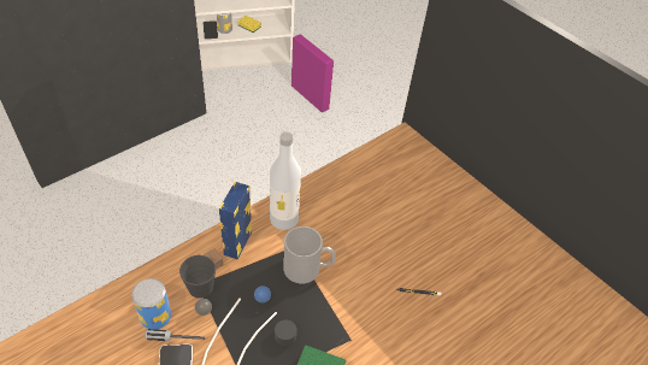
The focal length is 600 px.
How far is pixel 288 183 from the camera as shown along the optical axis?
1445 mm

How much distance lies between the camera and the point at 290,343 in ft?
4.438

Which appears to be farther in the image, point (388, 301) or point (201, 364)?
point (388, 301)

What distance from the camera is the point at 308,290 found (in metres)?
1.456

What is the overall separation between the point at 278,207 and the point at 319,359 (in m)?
0.401

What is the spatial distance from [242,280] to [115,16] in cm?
133.2

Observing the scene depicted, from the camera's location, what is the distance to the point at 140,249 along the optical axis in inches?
93.28

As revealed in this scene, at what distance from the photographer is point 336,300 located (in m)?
1.445

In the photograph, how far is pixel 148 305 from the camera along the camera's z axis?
1.278m

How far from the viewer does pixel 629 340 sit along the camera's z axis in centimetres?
143.0

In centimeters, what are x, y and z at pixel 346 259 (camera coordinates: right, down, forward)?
(5.6, 19.7, 152.8)

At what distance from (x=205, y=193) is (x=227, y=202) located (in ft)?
4.074

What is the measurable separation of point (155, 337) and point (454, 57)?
1026 mm

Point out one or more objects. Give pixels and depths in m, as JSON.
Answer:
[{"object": "cup", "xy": [198, 275], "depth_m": 1.447}, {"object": "can", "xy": [152, 304], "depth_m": 1.280}]

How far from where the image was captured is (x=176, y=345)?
132.7 centimetres

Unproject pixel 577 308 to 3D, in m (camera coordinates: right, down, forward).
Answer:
(0.614, 0.308, 1.478)
